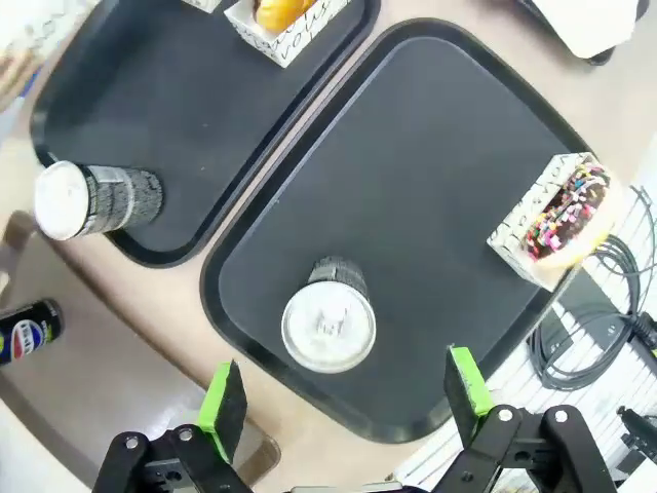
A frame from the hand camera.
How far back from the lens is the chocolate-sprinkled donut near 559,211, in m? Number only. 0.23
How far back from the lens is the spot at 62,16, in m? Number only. 0.28
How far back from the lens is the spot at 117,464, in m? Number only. 0.08
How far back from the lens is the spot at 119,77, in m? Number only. 0.29
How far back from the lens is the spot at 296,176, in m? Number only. 0.30
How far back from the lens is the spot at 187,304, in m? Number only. 0.33
